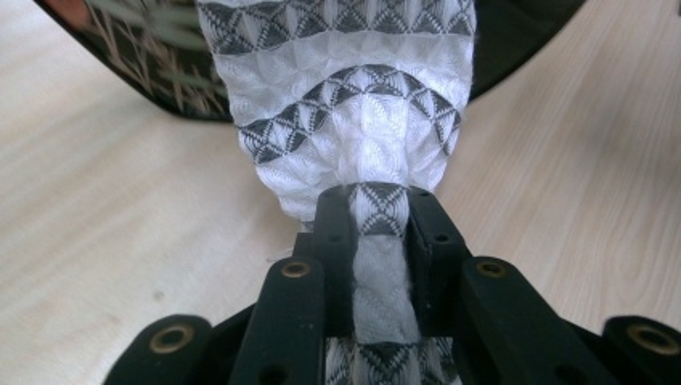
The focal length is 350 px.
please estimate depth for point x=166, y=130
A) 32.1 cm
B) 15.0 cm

B

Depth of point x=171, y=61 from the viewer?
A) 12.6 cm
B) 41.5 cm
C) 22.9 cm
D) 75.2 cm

A

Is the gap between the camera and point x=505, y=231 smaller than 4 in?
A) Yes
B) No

B

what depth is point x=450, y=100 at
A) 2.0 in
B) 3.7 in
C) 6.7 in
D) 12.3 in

B

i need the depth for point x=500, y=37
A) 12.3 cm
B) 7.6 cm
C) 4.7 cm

A

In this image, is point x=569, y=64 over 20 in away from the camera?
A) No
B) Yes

A

